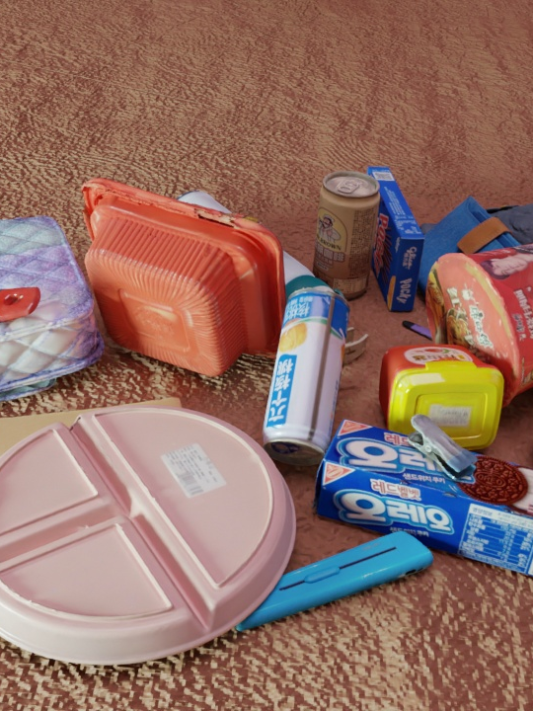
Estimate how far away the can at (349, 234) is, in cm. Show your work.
Opposite edges: (364, 172), (348, 298)
Physical span ≈ 12.5 cm
Apparent span = √((364 − 348)² + (298 − 172)²) = 127 px
Focal length ≈ 910 px
Distance from the camera = focal length × physical span ÷ apparent span = 910 × 12.5 ÷ 127 = 89.6 cm
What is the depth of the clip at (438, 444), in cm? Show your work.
Opposite edges: (410, 420), (474, 471)
Physical span ≈ 5.8 cm
Apparent span = √((474 − 410)² + (471 − 420)²) = 82 px
Distance from the camera = focal length × physical span ÷ apparent span = 910 × 5.8 ÷ 82 = 64.4 cm
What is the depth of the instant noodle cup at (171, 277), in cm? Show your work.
Opposite edges: (86, 272), (284, 272)
Physical span ≈ 16.7 cm
Apparent span = 284 − 86 = 198 px
Distance from the camera = focal length × physical span ÷ apparent span = 910 × 16.7 ÷ 198 = 76.8 cm
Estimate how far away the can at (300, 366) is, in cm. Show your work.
Opposite edges: (323, 287), (294, 466)
Physical span ≈ 14.4 cm
Apparent span = √((323 − 294)² + (466 − 287)²) = 181 px
Distance from the camera = focal length × physical span ÷ apparent span = 910 × 14.4 ÷ 181 = 72.4 cm
